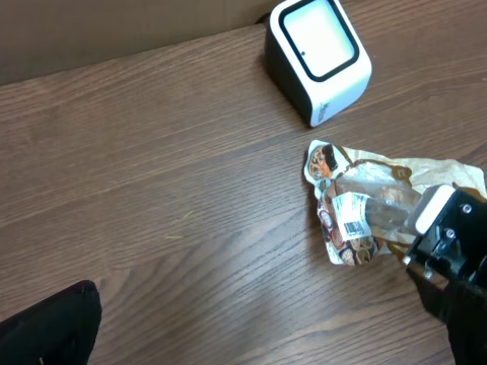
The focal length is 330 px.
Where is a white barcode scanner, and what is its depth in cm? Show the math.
Location: (319, 64)
Edge pixels: (273, 79), (354, 32)
Span in pixels = √((354 - 273)² + (79 - 32)²) = 94 px
Real span ≈ 10.6 cm
Depth = focal length · real span / span in pixels = 330 · 10.6 / 94 = 37.2 cm
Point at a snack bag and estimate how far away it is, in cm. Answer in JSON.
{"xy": [361, 238], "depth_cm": 33.4}
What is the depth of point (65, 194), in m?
0.358
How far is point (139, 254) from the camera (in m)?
0.348
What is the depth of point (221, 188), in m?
0.377
